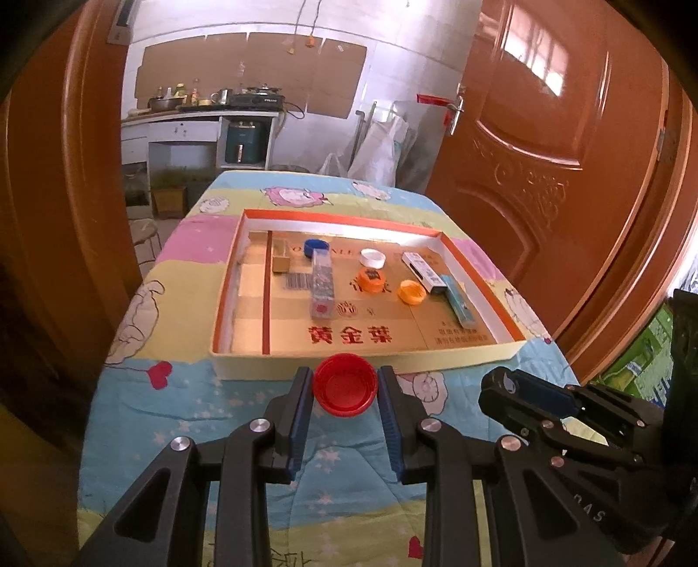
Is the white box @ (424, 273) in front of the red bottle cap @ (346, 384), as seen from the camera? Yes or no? no
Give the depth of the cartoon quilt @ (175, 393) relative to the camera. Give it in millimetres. 157 millimetres
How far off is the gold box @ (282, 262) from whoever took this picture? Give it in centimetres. 26.7 centimetres
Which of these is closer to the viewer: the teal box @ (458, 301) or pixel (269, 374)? pixel (269, 374)
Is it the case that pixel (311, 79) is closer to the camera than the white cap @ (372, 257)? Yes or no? no
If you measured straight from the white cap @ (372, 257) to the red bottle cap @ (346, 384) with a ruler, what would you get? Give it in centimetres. 21.9 centimetres
